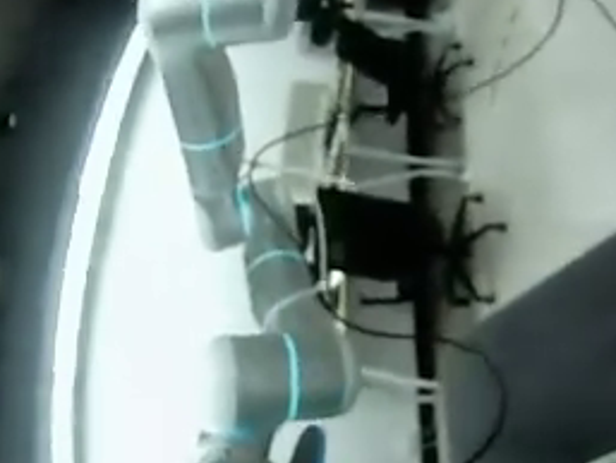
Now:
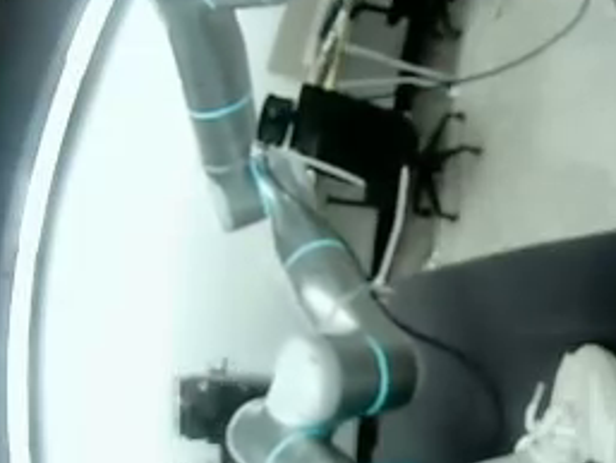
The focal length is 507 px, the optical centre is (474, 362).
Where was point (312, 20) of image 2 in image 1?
[315, 135]
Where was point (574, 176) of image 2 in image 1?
[602, 223]
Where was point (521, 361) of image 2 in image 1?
[604, 371]
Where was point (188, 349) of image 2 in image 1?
out of view
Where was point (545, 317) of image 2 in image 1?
out of view
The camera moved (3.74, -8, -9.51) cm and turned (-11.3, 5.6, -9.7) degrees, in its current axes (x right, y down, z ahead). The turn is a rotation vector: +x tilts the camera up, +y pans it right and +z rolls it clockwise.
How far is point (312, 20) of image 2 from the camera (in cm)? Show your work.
Same point in image 1: (315, 135)
Lens distortion: too large to triangulate
Estimated depth: about 297.4 cm
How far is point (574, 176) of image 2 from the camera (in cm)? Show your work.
Same point in image 1: (602, 223)
Lens distortion: too large to triangulate
Estimated depth: about 177.8 cm
